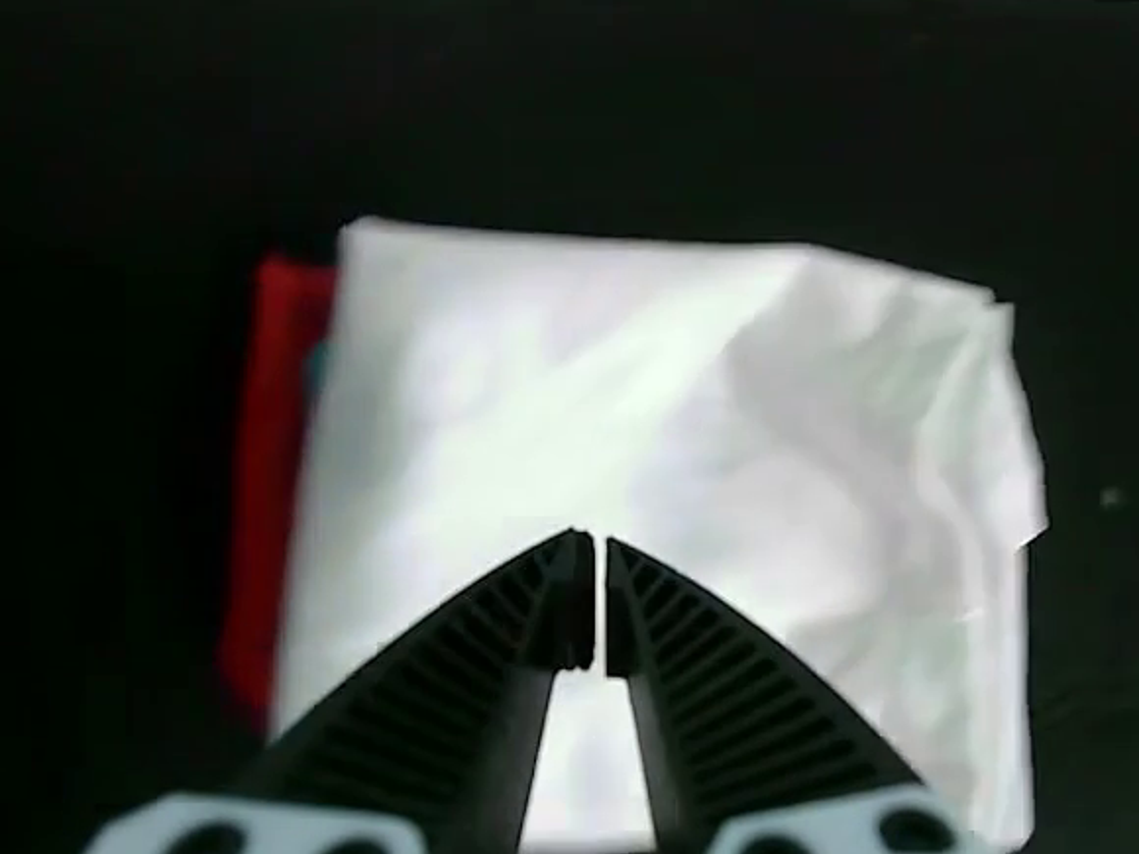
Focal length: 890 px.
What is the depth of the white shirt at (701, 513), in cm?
28.7
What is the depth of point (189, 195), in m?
0.298
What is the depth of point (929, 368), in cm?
31.0
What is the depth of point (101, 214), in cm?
29.2
